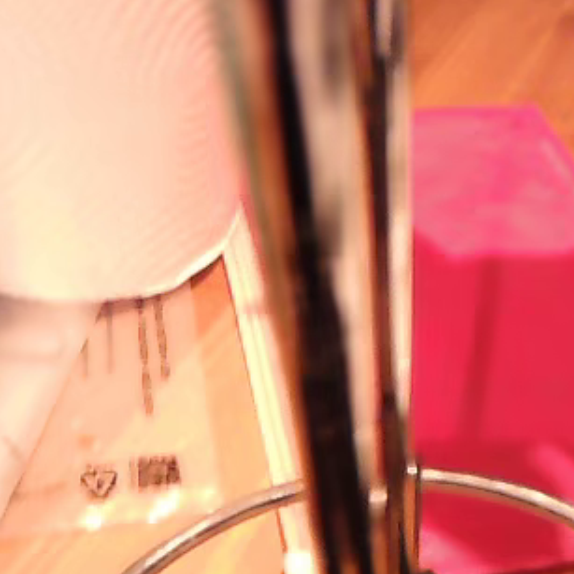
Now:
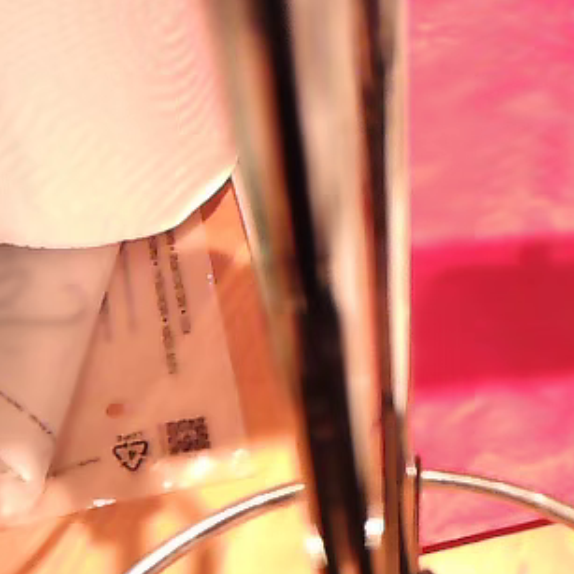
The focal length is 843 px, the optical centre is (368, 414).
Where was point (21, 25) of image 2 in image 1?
[50, 65]
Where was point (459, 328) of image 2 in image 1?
[433, 393]
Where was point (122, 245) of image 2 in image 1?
[108, 300]
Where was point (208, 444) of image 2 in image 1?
[179, 479]
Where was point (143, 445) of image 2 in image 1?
[112, 475]
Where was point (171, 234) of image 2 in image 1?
[158, 296]
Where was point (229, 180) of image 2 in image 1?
[220, 256]
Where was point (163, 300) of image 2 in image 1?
[146, 346]
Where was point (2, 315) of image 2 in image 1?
out of view
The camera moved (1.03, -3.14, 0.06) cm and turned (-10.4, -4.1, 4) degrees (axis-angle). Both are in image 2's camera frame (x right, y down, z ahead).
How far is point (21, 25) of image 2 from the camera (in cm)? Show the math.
In image 1: (50, 65)
Lens distortion: small
With the camera's turn undone = (50, 65) rotated by (10.4, 4.1, -4) degrees = (60, -95)
Parallax in y = -95 − 25 = -120 px
Pixels from centre = -95 − 414 = -509 px
Depth = (focal length × move down − pixels from centre × move ahead) ÷ parallax = (843 × (-3.14) − (-509) × 0.06) ÷ (-120) = (-2647.02 − (-30.54)) ÷ (-120) = -2616.48 ÷ (-120) = 21.8 cm
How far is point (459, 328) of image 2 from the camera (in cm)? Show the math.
In image 1: (433, 393)
Lens distortion: small
With the camera's turn undone = (433, 393) rotated by (10.4, 4.1, -4) degrees = (489, 230)
Parallax in y = 230 − 328 = -98 px
Pixels from centre = 230 − 414 = -184 px
Depth = (focal length × move down − pixels from centre × move ahead) ÷ parallax = (843 × (-3.14) − (-184) × 0.06) ÷ (-98) = (-2647.02 − (-11.04)) ÷ (-98) = -2635.98 ÷ (-98) = 26.9 cm
